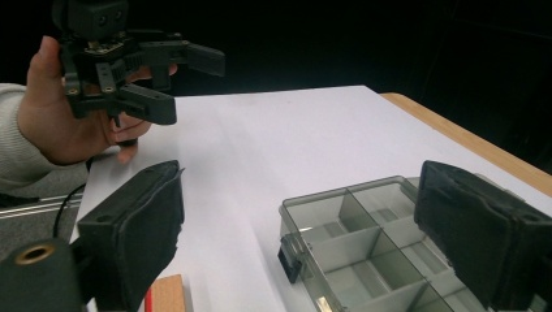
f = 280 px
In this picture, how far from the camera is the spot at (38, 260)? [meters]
around 0.052 meters
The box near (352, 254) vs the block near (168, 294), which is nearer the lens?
the block
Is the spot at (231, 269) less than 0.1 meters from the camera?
no
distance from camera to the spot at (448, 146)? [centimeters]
around 41.1 centimeters
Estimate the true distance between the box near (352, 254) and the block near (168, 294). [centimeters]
around 13.8 centimeters
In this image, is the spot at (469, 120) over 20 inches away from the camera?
yes
